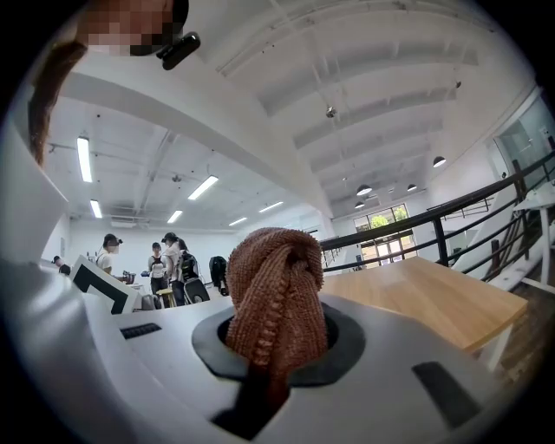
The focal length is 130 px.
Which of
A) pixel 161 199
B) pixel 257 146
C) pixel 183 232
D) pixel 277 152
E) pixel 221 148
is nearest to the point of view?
pixel 221 148

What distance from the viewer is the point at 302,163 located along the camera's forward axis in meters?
3.785

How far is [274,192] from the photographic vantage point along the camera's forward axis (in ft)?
19.479

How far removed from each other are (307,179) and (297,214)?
3184 mm

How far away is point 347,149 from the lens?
3860 millimetres

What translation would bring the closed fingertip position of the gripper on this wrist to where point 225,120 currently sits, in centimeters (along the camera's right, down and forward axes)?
(-59.3, -119.8, 103.9)

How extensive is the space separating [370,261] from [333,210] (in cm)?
737.7

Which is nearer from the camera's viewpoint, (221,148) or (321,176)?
(221,148)

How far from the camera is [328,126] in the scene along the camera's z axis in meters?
2.940

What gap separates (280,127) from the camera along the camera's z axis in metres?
2.796

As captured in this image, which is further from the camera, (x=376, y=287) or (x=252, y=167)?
(x=252, y=167)

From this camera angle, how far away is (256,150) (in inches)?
62.51

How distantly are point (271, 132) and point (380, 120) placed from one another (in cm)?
327.9

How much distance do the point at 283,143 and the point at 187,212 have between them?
5.499 meters

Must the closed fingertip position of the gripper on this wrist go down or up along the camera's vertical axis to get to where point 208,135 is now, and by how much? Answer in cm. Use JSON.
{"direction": "up", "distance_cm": 91.8}

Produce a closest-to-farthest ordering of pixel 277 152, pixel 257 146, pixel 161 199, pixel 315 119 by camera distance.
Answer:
1. pixel 257 146
2. pixel 277 152
3. pixel 315 119
4. pixel 161 199

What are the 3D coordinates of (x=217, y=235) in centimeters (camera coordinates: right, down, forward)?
(-372.8, 62.9, 733.8)

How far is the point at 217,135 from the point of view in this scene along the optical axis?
3.513ft

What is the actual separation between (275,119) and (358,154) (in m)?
3.367

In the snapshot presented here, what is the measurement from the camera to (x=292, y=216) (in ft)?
22.791

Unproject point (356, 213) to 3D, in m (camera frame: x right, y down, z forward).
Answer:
(4.611, -0.669, 7.213)

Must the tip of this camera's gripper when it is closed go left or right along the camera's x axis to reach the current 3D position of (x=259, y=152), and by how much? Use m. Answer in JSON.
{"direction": "left", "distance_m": 0.272}

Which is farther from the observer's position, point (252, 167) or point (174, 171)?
point (174, 171)

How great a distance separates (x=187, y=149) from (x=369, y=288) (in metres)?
4.072

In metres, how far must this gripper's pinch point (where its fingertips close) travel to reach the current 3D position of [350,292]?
0.657

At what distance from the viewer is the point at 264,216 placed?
715.7cm

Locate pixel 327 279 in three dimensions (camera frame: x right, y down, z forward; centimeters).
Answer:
(34.4, 40.0, 88.5)
